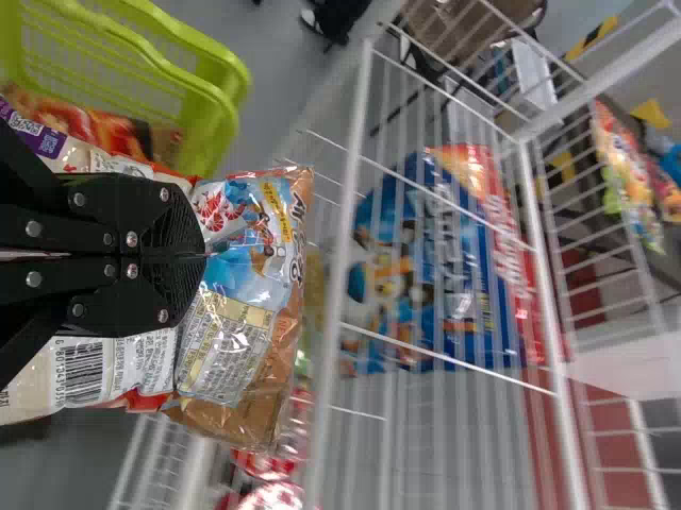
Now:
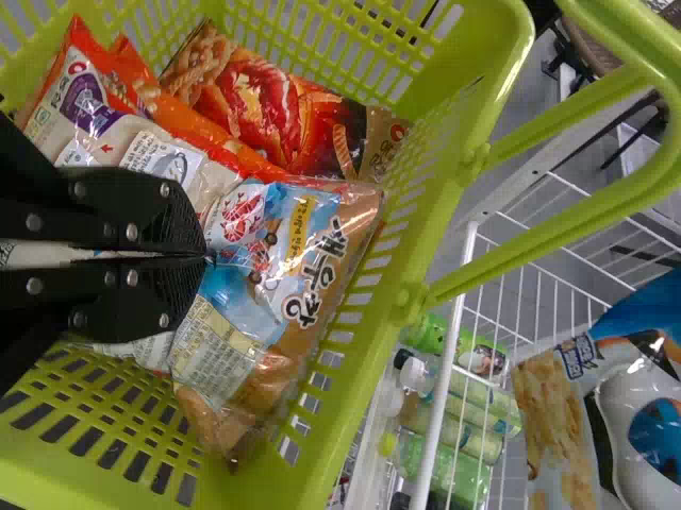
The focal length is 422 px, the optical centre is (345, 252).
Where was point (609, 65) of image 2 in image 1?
[426, 30]
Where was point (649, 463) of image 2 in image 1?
[349, 297]
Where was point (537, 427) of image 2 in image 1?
[306, 294]
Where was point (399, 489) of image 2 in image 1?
hidden
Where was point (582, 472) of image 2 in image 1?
[323, 311]
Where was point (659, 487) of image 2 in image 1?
[352, 307]
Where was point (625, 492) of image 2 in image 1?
hidden
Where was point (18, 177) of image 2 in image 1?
on the gripper
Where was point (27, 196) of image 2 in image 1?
on the gripper
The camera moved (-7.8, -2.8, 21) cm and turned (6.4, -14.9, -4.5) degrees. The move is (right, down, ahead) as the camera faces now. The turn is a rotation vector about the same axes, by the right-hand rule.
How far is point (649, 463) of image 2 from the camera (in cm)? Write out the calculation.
Match in image 1: (349, 297)
Lens distortion: small
Corrected for the turn = (349, 297) rotated by (-6.4, 14.9, 4.5) degrees = (457, 353)
Parallax in x = 457 - 649 = -192 px
Pixels from centre = 457 - 345 = 112 px
Depth = (focal length · move right - pixels from centre · move ahead) / parallax = (422 · (-7.8) - 112 · 21) / (-192) = (-3291.6 - 2352) / (-192) = -5643.6 / (-192) = 29.4 cm
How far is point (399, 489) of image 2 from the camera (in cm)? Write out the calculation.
Match in image 1: hidden, so can't triangulate
Estimated depth ≈ 59.2 cm
